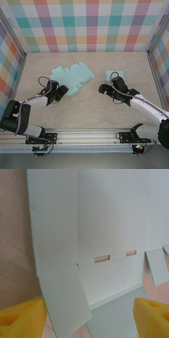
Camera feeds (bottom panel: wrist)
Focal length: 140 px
my fingertips and the blank at 112,218, less than 0.2m apart?
yes
